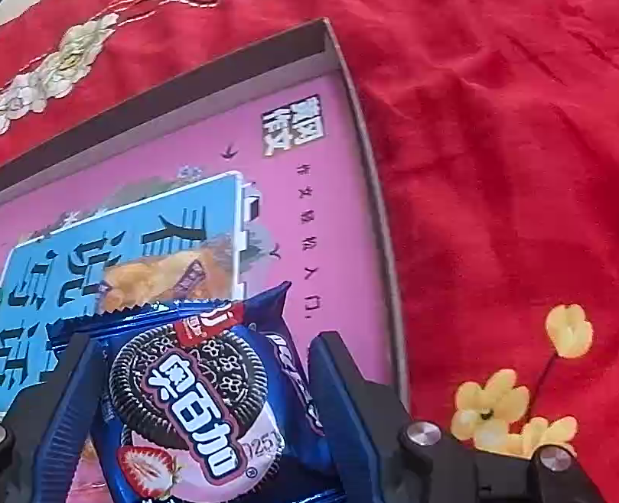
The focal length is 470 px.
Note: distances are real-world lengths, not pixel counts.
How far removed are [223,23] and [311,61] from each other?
3.93 inches

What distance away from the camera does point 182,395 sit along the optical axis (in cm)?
10.4

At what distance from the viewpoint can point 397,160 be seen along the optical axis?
0.185 m

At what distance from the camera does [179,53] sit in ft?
0.928

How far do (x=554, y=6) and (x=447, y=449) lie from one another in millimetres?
213

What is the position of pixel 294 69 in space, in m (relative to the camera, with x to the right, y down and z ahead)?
(-0.005, -0.092, 0.226)

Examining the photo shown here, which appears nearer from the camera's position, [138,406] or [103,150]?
[138,406]

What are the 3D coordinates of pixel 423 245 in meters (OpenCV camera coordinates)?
(0.040, -0.002, 0.163)

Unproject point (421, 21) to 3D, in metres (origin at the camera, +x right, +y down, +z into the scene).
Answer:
(0.062, -0.114, 0.215)

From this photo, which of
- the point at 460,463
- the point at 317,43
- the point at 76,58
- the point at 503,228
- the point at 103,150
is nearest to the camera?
the point at 460,463

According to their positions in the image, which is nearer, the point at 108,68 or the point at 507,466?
the point at 507,466

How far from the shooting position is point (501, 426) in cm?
12.4

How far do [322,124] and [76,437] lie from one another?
16.8 centimetres

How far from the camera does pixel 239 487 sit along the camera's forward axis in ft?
0.320

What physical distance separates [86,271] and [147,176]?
0.201ft

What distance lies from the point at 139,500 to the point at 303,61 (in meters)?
0.204

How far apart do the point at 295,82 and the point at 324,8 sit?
0.062m

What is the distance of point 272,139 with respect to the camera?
0.218 metres

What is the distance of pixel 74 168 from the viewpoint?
0.879 feet

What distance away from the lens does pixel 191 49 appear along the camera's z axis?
0.921 ft

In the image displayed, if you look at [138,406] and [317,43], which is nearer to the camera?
[138,406]

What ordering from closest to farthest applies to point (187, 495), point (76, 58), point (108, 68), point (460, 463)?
point (460, 463), point (187, 495), point (108, 68), point (76, 58)

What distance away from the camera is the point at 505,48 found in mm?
182
